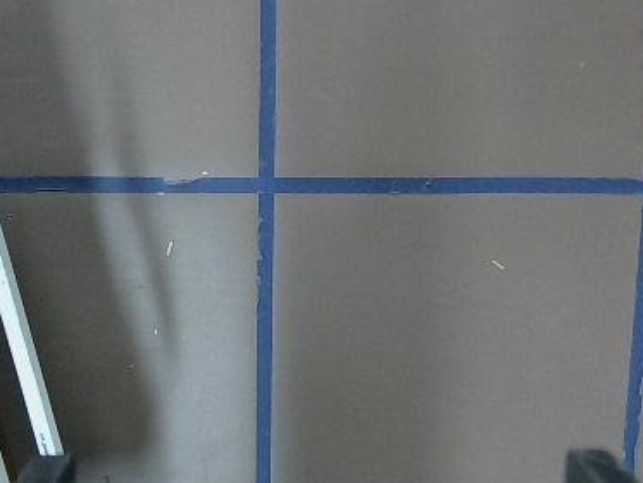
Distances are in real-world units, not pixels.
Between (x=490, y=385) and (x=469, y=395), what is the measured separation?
0.015m

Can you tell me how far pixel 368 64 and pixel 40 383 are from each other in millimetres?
267

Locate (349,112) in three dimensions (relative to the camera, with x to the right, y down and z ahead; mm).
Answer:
(16, -77, 494)

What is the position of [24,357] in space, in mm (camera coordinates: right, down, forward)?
(-131, 52, 348)

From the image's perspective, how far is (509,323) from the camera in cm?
51.6

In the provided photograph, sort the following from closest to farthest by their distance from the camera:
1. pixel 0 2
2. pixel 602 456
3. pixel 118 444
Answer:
pixel 602 456
pixel 0 2
pixel 118 444

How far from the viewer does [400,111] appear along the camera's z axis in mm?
497

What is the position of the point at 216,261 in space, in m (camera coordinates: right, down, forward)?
(-0.065, 0.012, 0.496)

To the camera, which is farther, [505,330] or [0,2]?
[505,330]

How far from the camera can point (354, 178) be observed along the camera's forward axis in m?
0.498

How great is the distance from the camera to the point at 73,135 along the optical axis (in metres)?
0.481

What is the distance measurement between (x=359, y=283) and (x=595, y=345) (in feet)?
0.510

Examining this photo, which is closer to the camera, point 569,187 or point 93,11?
point 93,11

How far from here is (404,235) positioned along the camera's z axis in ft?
1.655

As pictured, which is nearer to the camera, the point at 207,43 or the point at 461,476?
the point at 207,43

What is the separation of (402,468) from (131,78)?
29.7 centimetres

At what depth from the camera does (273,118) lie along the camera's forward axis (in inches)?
19.31

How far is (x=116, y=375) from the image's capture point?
498 millimetres

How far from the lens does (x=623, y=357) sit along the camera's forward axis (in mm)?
524

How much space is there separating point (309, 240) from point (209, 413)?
0.416 ft

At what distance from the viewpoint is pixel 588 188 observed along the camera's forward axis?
511mm

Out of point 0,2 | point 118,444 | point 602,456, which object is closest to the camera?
point 602,456

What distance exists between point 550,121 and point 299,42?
0.160m
